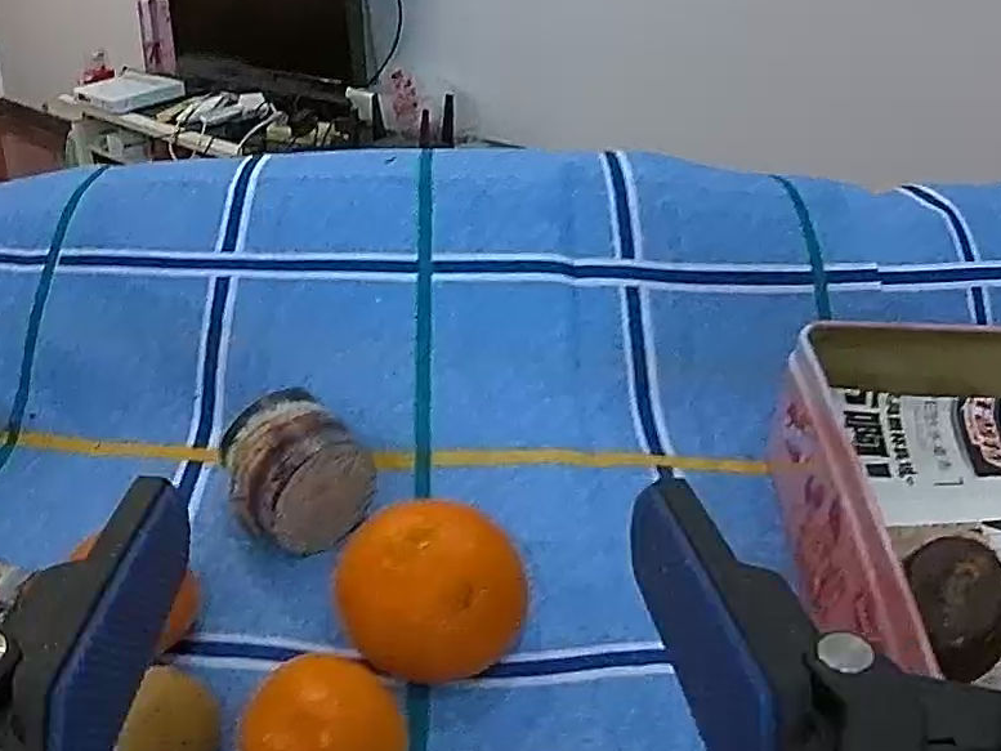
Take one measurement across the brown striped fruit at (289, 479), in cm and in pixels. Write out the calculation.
True size ≈ 4.3 cm
Edge pixels: (243, 532), (342, 420)
Size in the image = √((342 - 243)² + (532 - 420)²) = 149 px
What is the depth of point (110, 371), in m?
0.284
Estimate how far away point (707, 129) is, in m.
1.320
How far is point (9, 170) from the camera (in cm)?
320.3
